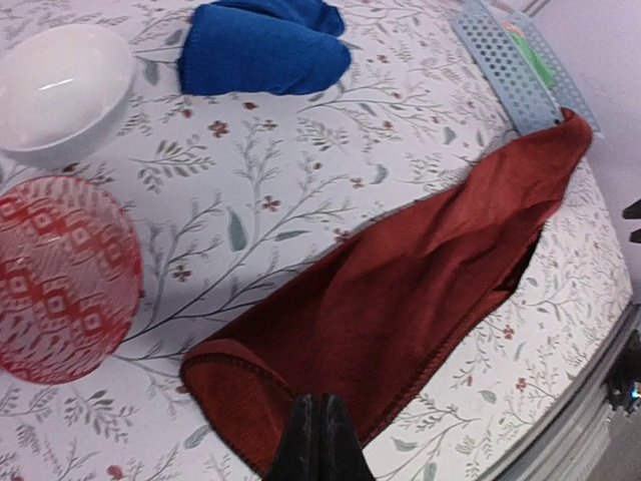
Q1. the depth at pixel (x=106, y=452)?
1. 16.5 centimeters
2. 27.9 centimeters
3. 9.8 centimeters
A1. 1. 16.5 centimeters

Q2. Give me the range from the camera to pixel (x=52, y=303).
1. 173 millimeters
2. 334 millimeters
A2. 1. 173 millimeters

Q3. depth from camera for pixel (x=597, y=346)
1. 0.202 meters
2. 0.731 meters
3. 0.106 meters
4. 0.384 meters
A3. 4. 0.384 meters

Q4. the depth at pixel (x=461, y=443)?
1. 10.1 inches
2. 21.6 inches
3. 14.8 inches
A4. 1. 10.1 inches

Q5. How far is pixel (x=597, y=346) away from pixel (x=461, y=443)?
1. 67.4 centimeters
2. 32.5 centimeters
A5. 2. 32.5 centimeters

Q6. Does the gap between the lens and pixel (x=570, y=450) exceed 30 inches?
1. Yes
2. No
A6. 2. No

